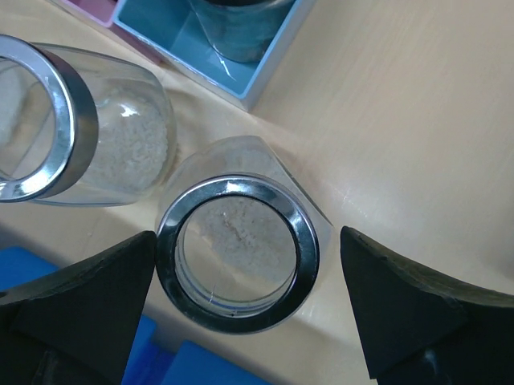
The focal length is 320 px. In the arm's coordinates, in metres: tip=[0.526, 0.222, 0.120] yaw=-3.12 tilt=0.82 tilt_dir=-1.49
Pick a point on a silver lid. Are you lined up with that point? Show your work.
Silver lid: at (68, 160)
Spot straight below the gripper: (258, 215)
Offset right in the image ≈ -0.070 m
Offset up in the image ≈ 0.035 m
Image right, in the arm's axes = (cos(yaw), sin(yaw)) = (cos(-3.12), sin(-3.12)) = (-1.000, -0.022)
Image up, in the arm's axes = (-sin(yaw), cos(yaw)) = (0.022, -1.000)
Move = offset right × image right + offset up × image up = -0.070 × (-1.000, -0.022) + 0.035 × (0.022, -1.000) = (0.071, -0.033) m
New position = tip + move = (0.526, 0.222) + (0.071, -0.033) = (0.597, 0.189) m
Distance to move = √(0.071² + (-0.033)²) = 0.078 m
Lined up (within 0.02 m)? 0.078 ≥ 0.02, so no
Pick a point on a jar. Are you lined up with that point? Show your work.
Jar: at (243, 237)
Spot straight below the gripper: (258, 215)
Offset right in the image ≈ -0.010 m
Offset up in the image ≈ -0.017 m
Image right, in the arm's axes = (cos(yaw), sin(yaw)) = (cos(-3.12), sin(-3.12)) = (-1.000, -0.022)
Image up, in the arm's axes = (-sin(yaw), cos(yaw)) = (0.022, -1.000)
Move = offset right × image right + offset up × image up = -0.010 × (-1.000, -0.022) + (-0.017) × (0.022, -1.000) = (0.010, 0.017) m
New position = tip + move = (0.526, 0.222) + (0.010, 0.017) = (0.536, 0.239) m
Distance to move = √(0.010² + 0.017²) = 0.01972 m
Lined up (within 0.02 m)? 0.01972 < 0.02, so yes
